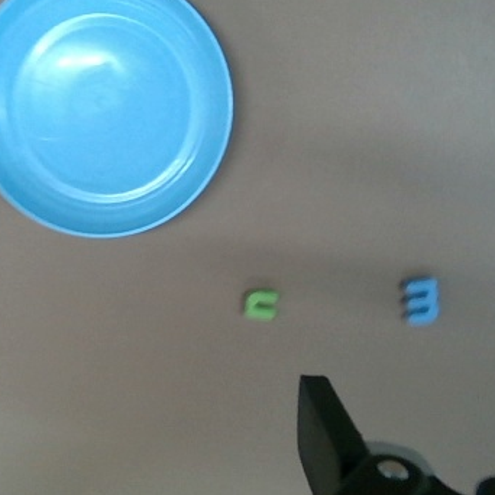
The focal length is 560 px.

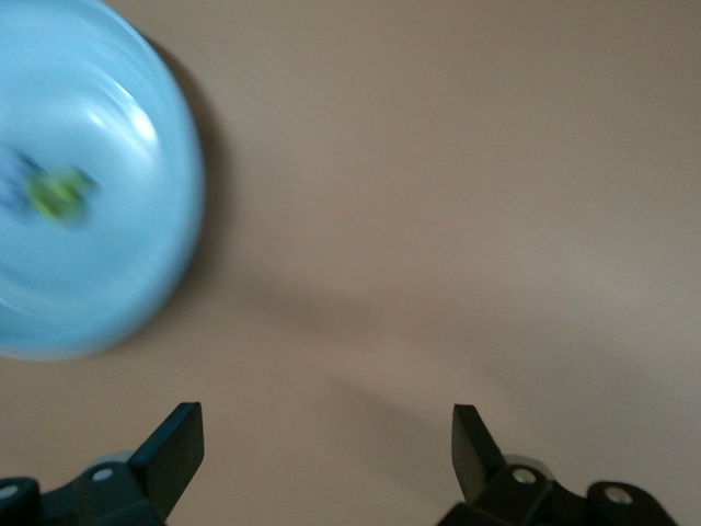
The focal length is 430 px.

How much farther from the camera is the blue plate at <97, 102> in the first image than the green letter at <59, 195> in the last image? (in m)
0.191 m
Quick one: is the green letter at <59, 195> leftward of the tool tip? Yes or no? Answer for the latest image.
yes
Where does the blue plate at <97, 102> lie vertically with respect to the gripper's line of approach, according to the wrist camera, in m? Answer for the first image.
up: 0.109 m
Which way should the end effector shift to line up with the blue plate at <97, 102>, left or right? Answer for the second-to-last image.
left
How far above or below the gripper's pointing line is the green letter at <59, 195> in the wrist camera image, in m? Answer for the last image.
up: 0.096 m
